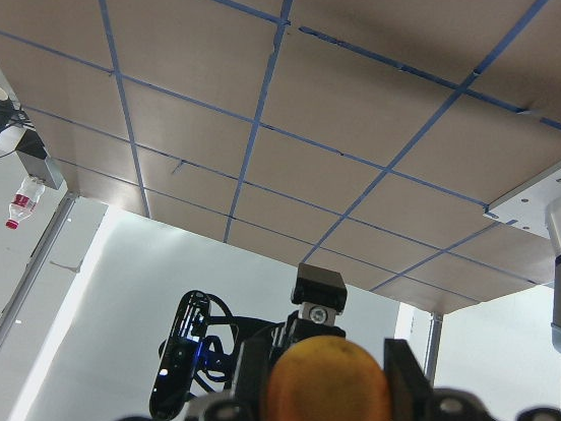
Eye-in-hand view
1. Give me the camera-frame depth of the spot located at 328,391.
159 mm
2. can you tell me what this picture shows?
a tilted view of a tan surface with a grid of blue lines, with a blurry round orange thing and black gripper parts up close at the bottom and a plastic bottle off to the left.
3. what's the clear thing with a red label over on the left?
a plastic bottle
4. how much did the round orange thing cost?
can't tell its price from a photo.
